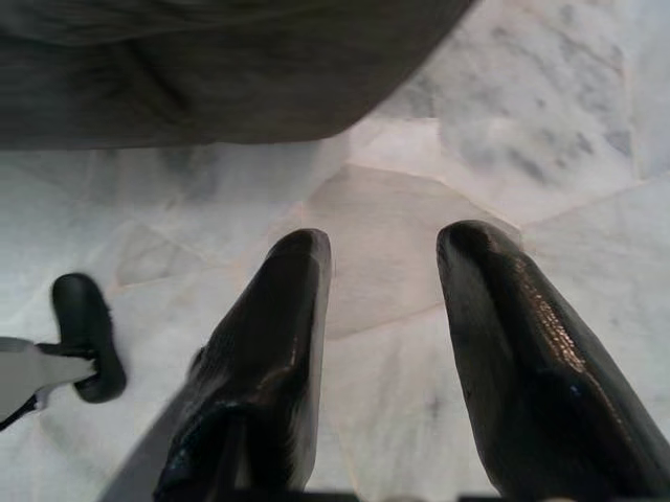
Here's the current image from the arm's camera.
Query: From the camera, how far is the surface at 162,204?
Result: ~0.633 metres
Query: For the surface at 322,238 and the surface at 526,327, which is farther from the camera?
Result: the surface at 322,238
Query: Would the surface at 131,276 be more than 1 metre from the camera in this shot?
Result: no
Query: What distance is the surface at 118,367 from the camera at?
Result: ~0.608 metres
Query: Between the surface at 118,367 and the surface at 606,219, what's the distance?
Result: ~0.765 metres
